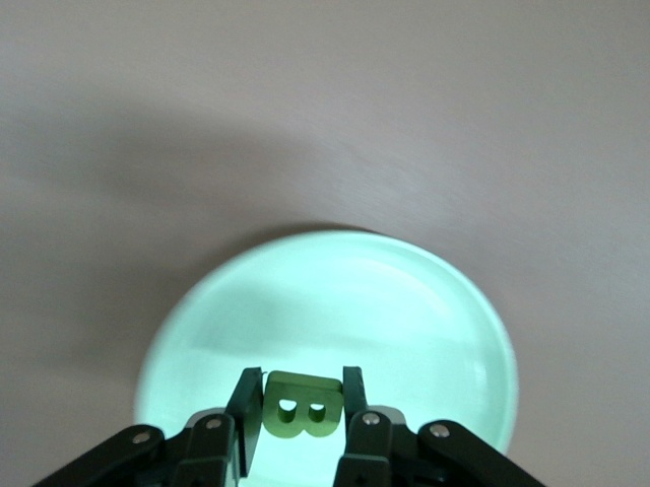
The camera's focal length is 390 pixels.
Point to a mint green plate, then give the depth in centimetres. (Use 'none' if it's out of view.)
Answer: (x=335, y=294), 21.3 cm
Find the distance between the spot at pixel (x=56, y=115) and the camera.
Answer: ~18.6 cm.
How far off is the spot at pixel (x=232, y=339) from the spot at pixel (x=241, y=384)?
Answer: ~7.0 cm.
